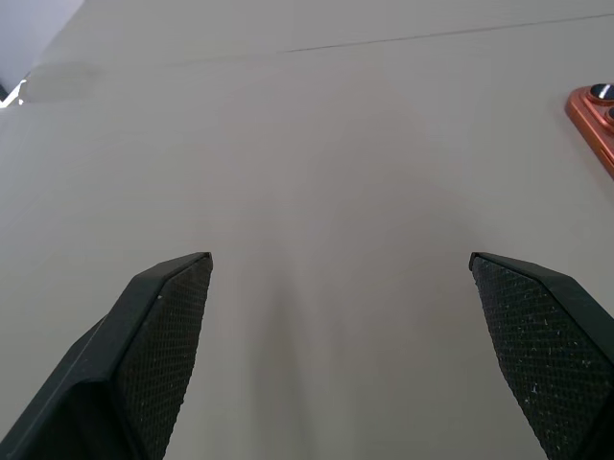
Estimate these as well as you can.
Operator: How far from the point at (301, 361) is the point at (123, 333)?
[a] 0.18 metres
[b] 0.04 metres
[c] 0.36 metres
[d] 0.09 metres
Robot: [d] 0.09 metres
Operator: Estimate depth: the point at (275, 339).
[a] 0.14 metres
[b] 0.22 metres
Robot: [a] 0.14 metres
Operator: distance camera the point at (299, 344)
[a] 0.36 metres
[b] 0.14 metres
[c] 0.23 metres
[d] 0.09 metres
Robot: [b] 0.14 metres
